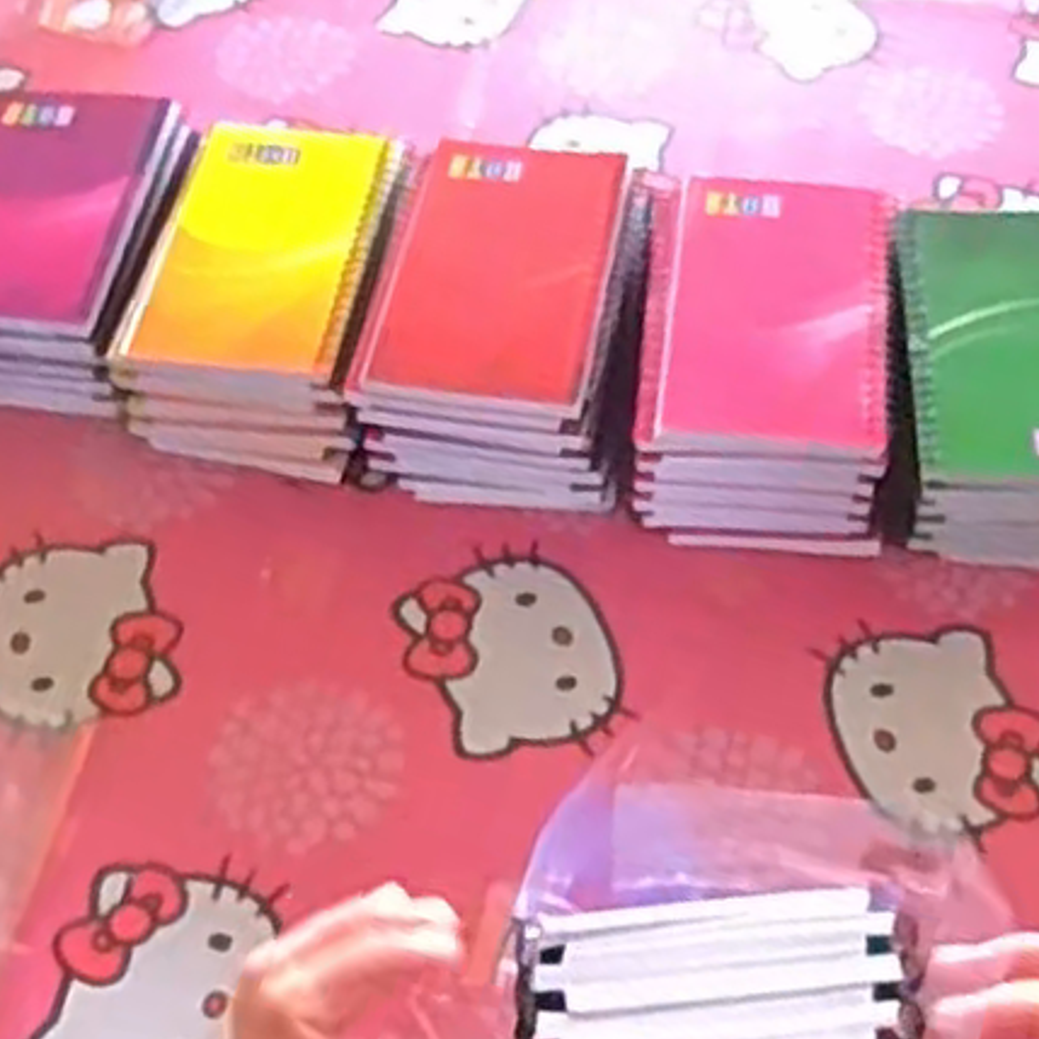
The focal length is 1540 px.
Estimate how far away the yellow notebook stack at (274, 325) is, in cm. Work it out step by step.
Edges: (286, 126), (226, 465)
True size ≈ 14.3 cm
Apparent size = √((286 - 226)² + (465 - 126)²) = 344 px
Distance = focal length × true size / apparent size = 1540 × 14.3 / 344 = 64.0 cm
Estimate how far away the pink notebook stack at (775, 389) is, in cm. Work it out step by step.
Edges: (759, 180), (759, 550)
True size ≈ 14.6 cm
Apparent size = 550 - 180 = 370 px
Distance = focal length × true size / apparent size = 1540 × 14.6 / 370 = 60.8 cm
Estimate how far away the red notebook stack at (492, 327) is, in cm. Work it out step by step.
Edges: (492, 145), (492, 507)
True size ≈ 14.5 cm
Apparent size = 507 - 145 = 362 px
Distance = focal length × true size / apparent size = 1540 × 14.5 / 362 = 61.7 cm
